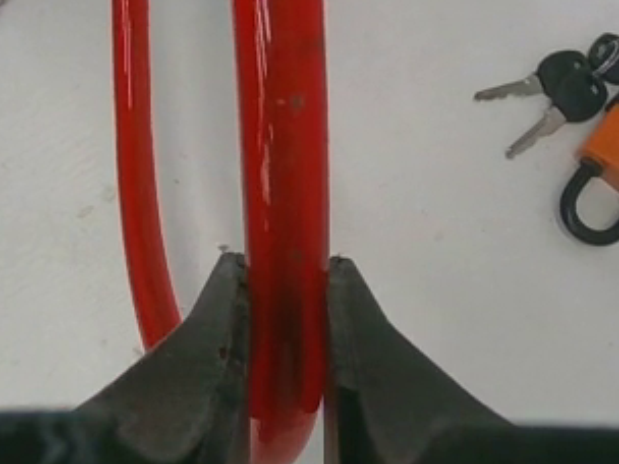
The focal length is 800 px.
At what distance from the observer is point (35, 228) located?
0.330m

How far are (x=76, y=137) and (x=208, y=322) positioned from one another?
25.3 centimetres

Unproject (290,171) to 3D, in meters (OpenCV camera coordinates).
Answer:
(-0.003, -0.009, 0.113)

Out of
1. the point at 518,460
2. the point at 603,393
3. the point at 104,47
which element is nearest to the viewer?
the point at 518,460

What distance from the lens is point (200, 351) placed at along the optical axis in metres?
0.098

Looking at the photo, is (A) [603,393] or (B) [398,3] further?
(B) [398,3]

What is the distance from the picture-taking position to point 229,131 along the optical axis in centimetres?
34.3

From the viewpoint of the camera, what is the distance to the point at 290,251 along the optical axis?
0.119 m

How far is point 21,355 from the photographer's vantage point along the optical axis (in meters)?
0.317

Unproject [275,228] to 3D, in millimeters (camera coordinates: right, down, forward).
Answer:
(-5, -1, 117)

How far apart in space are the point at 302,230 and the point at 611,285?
252 mm

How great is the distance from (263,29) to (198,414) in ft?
0.173

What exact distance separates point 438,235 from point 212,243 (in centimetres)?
9.5

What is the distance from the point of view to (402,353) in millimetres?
99

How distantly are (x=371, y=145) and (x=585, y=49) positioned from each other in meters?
0.111

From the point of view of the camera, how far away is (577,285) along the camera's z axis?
1.093 feet

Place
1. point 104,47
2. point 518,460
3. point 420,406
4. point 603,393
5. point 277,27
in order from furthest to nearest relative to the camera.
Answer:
point 104,47 → point 603,393 → point 277,27 → point 420,406 → point 518,460

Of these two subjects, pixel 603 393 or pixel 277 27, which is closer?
pixel 277 27

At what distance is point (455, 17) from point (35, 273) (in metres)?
0.217

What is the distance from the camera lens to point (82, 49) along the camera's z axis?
35.0cm

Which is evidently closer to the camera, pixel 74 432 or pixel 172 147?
pixel 74 432

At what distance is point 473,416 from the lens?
0.080m

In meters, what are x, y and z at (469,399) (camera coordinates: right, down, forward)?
(0.017, 0.018, 0.087)
